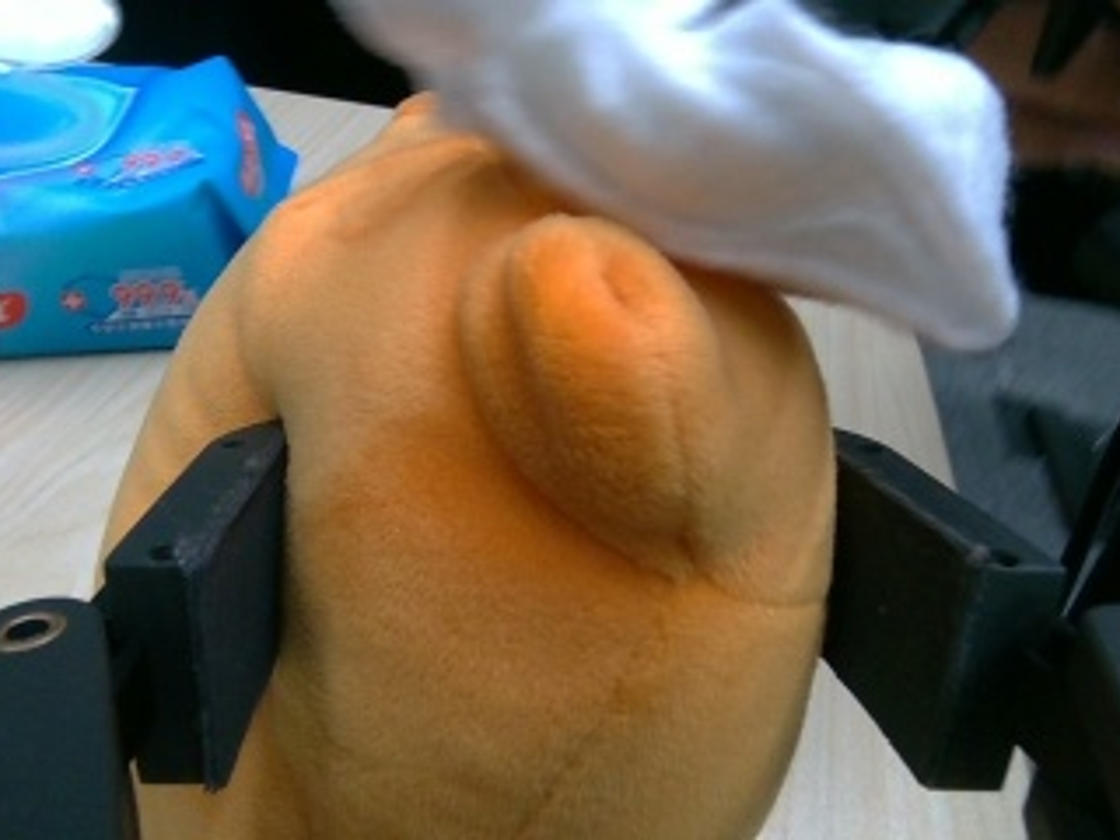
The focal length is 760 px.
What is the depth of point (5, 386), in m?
0.25
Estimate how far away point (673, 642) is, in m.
0.07
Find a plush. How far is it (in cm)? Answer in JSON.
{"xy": [537, 386], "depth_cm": 6.7}
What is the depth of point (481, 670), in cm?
7.2
